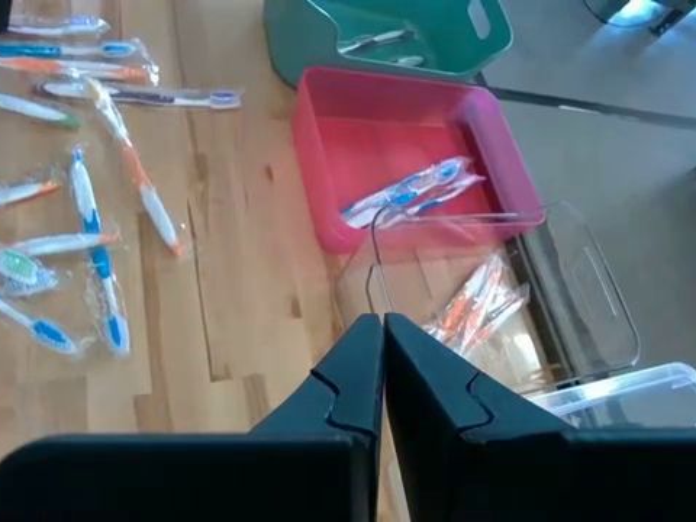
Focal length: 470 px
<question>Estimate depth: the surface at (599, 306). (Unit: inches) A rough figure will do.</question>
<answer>19 in, roughly.</answer>
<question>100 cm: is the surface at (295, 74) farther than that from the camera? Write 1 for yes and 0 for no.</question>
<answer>0</answer>
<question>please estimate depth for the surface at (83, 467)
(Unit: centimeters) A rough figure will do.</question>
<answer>Roughly 3 cm.</answer>
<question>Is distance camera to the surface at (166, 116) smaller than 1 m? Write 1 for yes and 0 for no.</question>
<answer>1</answer>
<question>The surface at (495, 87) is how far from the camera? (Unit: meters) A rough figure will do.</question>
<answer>Close to 2.19 m.</answer>
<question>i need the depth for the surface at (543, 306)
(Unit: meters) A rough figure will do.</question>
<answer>Approximately 0.53 m.</answer>
